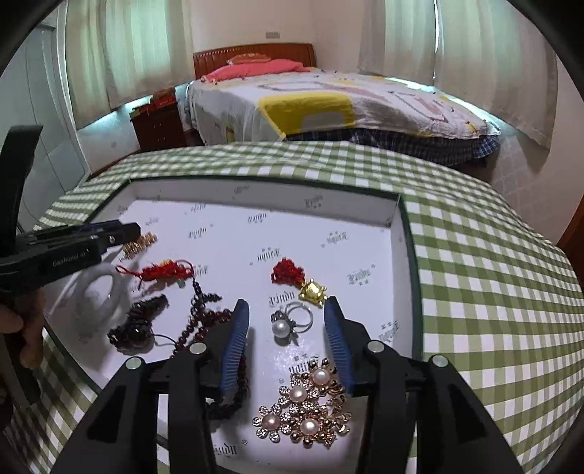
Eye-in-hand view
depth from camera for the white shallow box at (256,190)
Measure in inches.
Its depth is about 8.2 inches.
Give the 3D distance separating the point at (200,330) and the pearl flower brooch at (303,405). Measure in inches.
About 3.1 inches apart.
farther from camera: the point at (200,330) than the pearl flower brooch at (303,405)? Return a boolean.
true
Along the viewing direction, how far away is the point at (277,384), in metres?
Close to 0.111 metres.
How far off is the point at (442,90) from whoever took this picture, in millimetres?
Roughly 915 millimetres.
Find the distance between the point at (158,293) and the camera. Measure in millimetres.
Maybe 157 millimetres.
